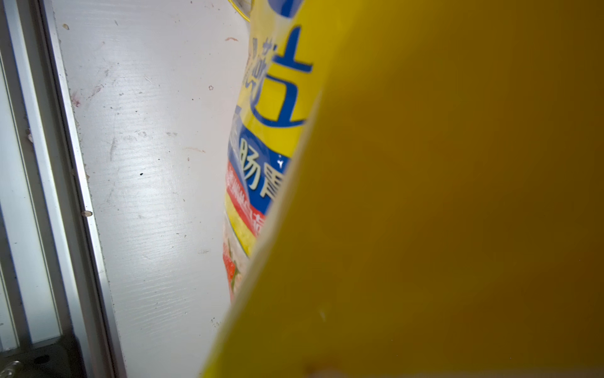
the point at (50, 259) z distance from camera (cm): 18.9
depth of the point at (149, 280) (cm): 20.8
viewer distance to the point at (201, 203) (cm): 21.7
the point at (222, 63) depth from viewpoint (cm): 21.7
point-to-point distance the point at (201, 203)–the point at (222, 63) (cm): 13.5
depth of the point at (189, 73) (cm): 20.9
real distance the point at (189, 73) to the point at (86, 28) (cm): 8.7
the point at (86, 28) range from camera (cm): 18.7
